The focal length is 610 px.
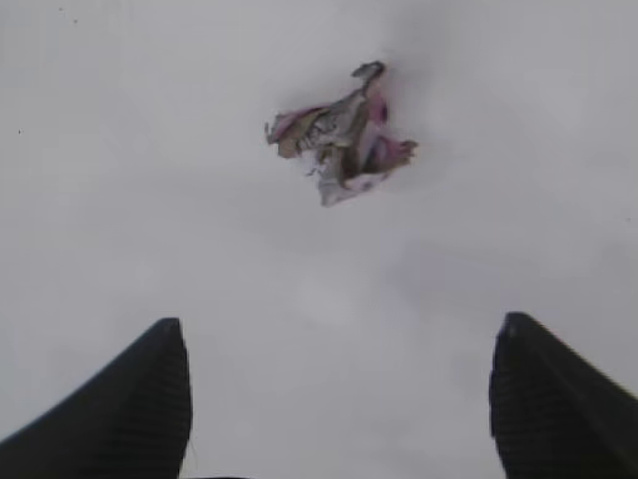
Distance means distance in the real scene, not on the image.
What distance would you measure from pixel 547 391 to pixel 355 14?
0.14 m

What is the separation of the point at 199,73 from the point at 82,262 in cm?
8.7

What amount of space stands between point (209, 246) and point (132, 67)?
0.222 feet

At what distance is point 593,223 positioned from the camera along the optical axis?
200 mm

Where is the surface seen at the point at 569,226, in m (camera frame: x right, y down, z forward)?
(0.083, -0.004, 0.202)

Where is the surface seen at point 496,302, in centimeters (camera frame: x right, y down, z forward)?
(6.2, 2.2, 21.5)

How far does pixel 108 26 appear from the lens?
206 millimetres

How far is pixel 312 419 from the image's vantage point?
0.24 metres

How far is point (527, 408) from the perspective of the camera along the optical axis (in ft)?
0.33

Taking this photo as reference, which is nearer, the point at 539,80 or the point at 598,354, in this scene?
the point at 539,80

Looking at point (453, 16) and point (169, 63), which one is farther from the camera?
point (169, 63)

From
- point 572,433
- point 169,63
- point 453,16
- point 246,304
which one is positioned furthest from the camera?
point 246,304

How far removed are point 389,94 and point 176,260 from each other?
3.89 inches

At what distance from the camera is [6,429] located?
0.27 meters

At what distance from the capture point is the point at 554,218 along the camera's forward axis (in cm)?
20.2

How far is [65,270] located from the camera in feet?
0.79

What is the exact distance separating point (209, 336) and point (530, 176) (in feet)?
0.43

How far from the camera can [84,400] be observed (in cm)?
9.0

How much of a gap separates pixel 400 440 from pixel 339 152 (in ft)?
0.42

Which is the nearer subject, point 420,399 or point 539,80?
point 539,80

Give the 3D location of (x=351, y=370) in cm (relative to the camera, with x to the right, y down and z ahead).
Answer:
(1.2, 4.9, 23.3)

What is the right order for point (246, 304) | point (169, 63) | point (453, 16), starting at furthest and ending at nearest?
point (246, 304)
point (169, 63)
point (453, 16)

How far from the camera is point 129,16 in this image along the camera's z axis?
0.20 metres
